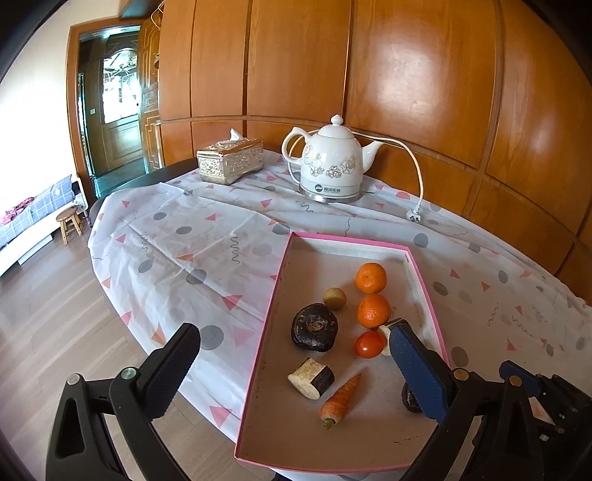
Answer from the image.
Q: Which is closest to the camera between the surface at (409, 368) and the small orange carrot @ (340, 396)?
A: It's the surface at (409, 368).
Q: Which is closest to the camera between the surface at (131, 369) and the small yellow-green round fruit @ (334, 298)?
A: It's the surface at (131, 369).
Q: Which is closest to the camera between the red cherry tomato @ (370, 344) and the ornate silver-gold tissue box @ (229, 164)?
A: It's the red cherry tomato.
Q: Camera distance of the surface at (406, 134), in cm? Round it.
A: It's roughly 45 cm from the lens.
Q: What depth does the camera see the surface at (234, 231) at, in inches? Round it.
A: Around 15 in.
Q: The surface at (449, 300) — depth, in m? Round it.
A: Roughly 0.28 m from the viewpoint.
